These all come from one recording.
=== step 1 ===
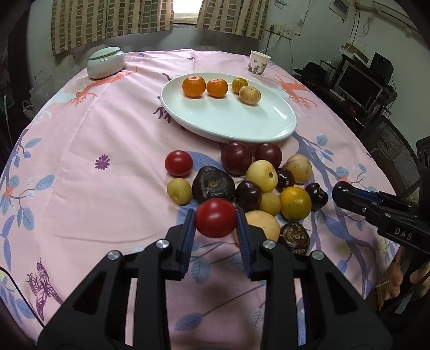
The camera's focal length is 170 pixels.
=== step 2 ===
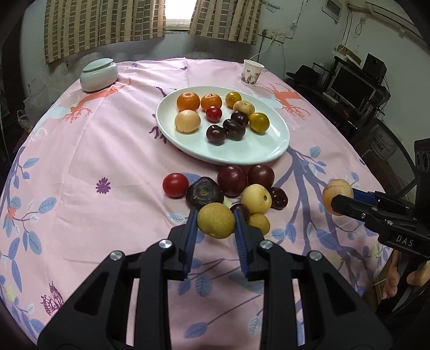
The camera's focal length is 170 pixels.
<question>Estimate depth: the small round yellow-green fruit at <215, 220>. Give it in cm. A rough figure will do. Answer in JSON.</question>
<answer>{"estimate_cm": 11}</answer>
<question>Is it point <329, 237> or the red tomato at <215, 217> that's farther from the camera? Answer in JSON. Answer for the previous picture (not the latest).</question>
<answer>{"estimate": "point <329, 237>"}</answer>
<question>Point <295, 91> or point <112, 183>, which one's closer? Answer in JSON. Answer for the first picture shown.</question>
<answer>{"estimate": "point <112, 183>"}</answer>
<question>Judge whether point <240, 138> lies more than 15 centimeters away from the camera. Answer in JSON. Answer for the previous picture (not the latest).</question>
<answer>{"estimate": true}</answer>
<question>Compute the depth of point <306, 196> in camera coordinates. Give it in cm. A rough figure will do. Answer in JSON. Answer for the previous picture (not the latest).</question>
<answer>{"estimate_cm": 16}</answer>
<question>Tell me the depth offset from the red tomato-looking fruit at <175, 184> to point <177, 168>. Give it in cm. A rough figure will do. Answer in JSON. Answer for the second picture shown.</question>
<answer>{"estimate_cm": 5}</answer>
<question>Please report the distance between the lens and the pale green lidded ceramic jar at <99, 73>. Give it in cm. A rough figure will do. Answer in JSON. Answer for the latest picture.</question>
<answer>{"estimate_cm": 34}</answer>
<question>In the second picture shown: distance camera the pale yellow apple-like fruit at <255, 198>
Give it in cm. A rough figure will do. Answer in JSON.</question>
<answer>{"estimate_cm": 19}</answer>
